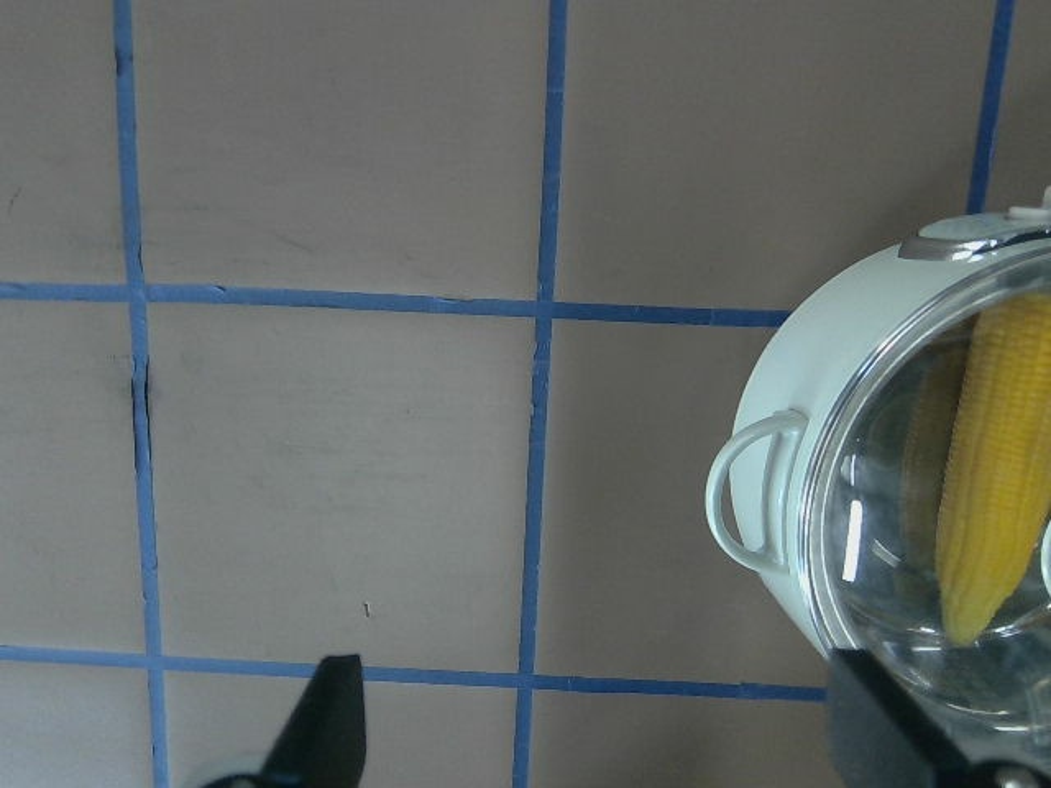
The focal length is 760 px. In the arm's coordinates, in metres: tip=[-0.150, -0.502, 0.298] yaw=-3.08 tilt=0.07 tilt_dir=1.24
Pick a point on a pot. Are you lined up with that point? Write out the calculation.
Pot: at (789, 412)
Where the gripper would land: (564, 406)
Error right in the image ≈ 0.098 m
Error up in the image ≈ 0.018 m
Image right, in the arm's axes = (cos(yaw), sin(yaw)) = (cos(-3.08), sin(-3.08)) = (-0.998, -0.062)
Image up, in the arm's axes = (-sin(yaw), cos(yaw)) = (0.062, -0.998)
Move = error right · image right + error up · image up = 0.098 · (-0.998, -0.062) + 0.018 · (0.062, -0.998) = (-0.097, -0.024) m
Goal = tip + move = (-0.150, -0.502) + (-0.097, -0.024) = (-0.247, -0.526) m
Distance to move = √((-0.097)² + (-0.024)²) = 0.100 m
Lined up (within 0.02 m)? 0.100 ≥ 0.02, so no
